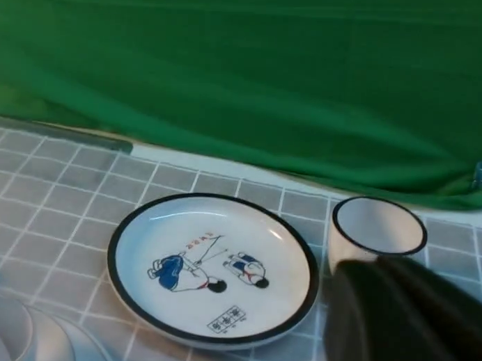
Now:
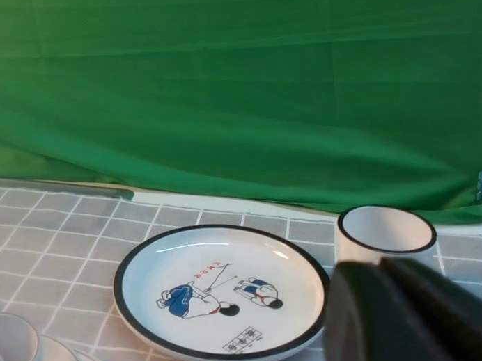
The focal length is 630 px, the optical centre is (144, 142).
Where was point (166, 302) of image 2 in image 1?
[156, 272]
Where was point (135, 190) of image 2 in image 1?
[134, 143]
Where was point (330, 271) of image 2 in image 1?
[319, 254]
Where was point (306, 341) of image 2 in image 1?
[290, 327]
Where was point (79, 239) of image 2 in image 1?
[75, 194]
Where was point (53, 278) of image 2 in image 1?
[48, 235]
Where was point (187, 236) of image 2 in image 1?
[184, 204]
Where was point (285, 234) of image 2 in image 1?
[279, 206]
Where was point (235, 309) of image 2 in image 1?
[223, 285]
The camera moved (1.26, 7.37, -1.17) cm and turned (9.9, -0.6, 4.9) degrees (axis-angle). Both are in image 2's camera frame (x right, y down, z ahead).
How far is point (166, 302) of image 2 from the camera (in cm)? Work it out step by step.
Same point in image 1: (156, 272)
Lens distortion: small
With the camera's turn undone = (156, 272) rotated by (-9.9, 0.6, -4.9) degrees = (180, 389)
Shift in y = 389 - 302 = 87 px
Pixels from centre = 389 - 142 = 247 px
Depth = (focal length * move down - pixels from centre * move ahead) / shift = (630 * 7.37 - 247 * (-1.17)) / 87 = (4643.1 - (-288.99)) / 87 = 4932.09 / 87 = 56.7 cm
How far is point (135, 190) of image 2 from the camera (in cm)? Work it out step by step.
Same point in image 1: (134, 143)
Lens distortion: small
With the camera's turn undone = (134, 143) rotated by (-9.9, 0.6, -4.9) degrees = (145, 253)
Shift in y = 253 - 190 = 63 px
Pixels from centre = 253 - 142 = 111 px
Depth = (focal length * move down - pixels from centre * move ahead) / shift = (630 * 7.37 - 111 * (-1.17)) / 63 = (4643.1 - (-129.87)) / 63 = 4772.97 / 63 = 75.8 cm
